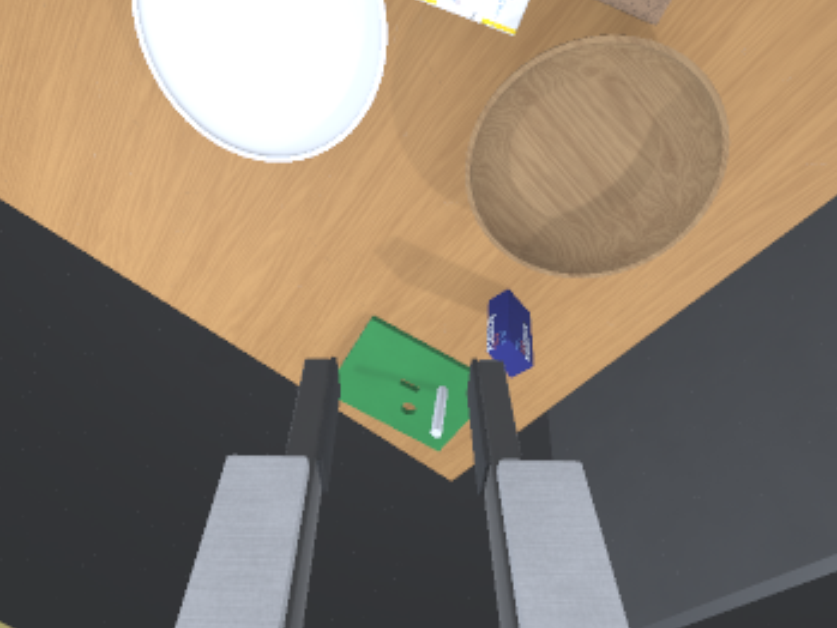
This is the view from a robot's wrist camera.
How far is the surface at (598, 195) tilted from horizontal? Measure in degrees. About 0°
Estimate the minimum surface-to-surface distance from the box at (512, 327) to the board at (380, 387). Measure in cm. About 7 centimeters
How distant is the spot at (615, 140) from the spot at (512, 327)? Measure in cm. About 17 centimeters
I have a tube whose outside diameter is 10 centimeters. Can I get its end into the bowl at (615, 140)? Yes
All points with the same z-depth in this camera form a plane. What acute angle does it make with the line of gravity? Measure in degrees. About 55°
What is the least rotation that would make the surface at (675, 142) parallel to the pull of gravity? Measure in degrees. About 55°
